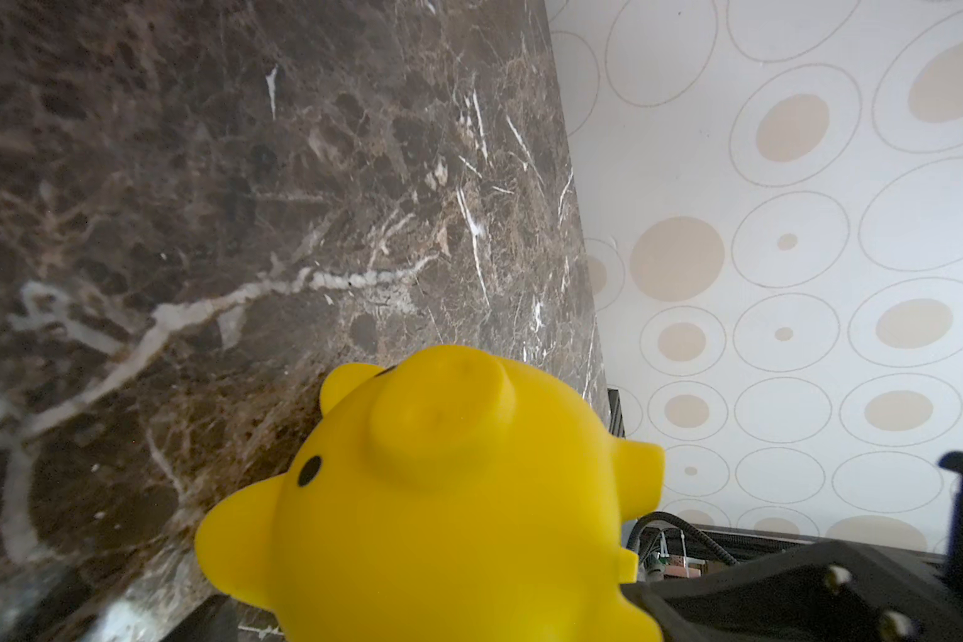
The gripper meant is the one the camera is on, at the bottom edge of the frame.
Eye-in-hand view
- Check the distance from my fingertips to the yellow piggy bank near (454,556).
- Approximately 1.0 in.
